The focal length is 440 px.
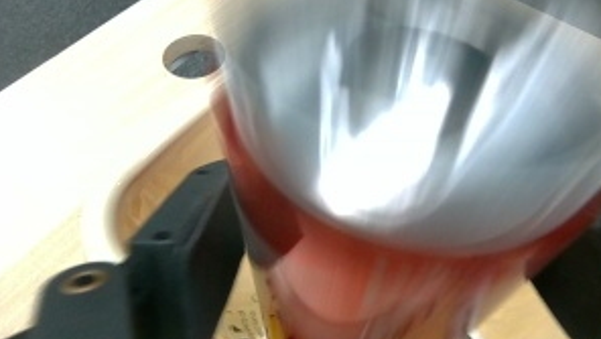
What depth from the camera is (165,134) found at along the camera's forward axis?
143mm

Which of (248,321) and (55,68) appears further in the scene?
(55,68)

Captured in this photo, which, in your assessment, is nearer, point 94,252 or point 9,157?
point 94,252

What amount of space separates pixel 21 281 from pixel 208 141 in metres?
0.190

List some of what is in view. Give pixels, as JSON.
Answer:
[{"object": "red can", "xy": [392, 210]}]

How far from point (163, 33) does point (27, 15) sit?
1220 mm

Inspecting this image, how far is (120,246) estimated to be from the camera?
123mm

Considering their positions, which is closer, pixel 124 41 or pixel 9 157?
pixel 9 157

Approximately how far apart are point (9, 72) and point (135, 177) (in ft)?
4.368

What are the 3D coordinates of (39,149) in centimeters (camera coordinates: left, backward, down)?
(17.8, -32.1, -1.4)

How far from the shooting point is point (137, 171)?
13.6cm

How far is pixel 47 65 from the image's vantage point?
1.190 ft

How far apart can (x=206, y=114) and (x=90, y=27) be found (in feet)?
4.458

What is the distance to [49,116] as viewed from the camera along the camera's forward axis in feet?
1.103

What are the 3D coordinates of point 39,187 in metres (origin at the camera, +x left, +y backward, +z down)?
(0.169, -0.306, 0.012)

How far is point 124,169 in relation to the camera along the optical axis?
13.4cm

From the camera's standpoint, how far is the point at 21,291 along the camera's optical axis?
270mm

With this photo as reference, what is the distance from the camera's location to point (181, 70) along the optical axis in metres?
0.365
